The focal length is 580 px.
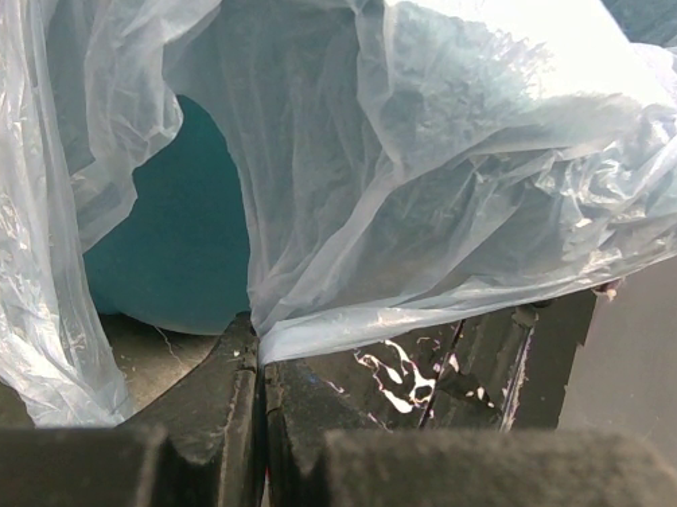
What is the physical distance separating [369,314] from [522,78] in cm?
4.9

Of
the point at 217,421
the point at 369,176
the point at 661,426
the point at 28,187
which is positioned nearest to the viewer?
the point at 217,421

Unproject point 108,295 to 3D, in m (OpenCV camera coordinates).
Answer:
(-0.115, 0.021, 0.279)

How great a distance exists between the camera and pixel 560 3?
88 millimetres

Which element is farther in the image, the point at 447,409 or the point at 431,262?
the point at 447,409

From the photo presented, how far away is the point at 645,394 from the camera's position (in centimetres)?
59.0

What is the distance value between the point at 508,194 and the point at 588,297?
534mm

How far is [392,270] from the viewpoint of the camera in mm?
109

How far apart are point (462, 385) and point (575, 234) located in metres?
0.370

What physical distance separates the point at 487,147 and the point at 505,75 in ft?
0.035

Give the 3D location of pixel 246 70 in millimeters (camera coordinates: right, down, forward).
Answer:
(-17, -34, 108)

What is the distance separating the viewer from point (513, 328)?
511 millimetres

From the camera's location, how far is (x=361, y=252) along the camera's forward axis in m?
0.107

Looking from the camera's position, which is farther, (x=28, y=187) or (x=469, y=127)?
(x=28, y=187)

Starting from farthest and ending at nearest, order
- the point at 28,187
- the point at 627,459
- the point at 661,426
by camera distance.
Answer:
the point at 661,426 > the point at 28,187 > the point at 627,459

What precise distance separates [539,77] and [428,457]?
6.7cm

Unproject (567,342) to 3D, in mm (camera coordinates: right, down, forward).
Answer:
(202, 80, 545)

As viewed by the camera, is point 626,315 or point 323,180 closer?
point 323,180

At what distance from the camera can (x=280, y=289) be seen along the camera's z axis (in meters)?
0.120

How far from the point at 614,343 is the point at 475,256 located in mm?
545

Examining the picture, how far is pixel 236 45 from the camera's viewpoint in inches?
4.15

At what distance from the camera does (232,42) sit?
105 millimetres

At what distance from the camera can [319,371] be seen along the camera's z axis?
0.386 m
